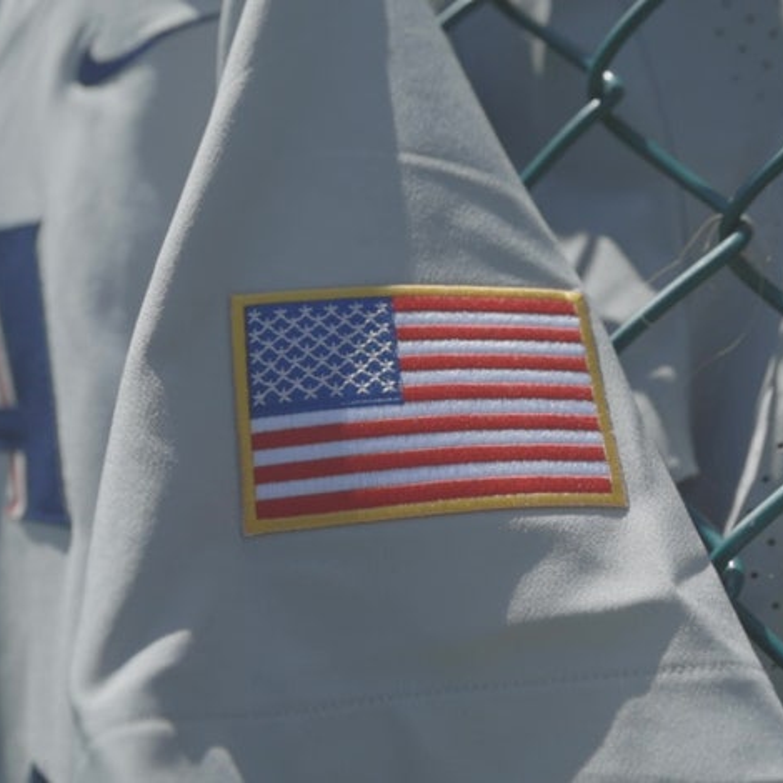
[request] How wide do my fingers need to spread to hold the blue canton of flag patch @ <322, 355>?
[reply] 3.6 centimeters.
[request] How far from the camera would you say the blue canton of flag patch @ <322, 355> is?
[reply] 58.4 centimeters.
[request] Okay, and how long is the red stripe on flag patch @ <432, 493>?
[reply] 8.7 centimeters.
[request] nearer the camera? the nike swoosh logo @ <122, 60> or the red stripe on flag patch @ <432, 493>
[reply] The red stripe on flag patch.
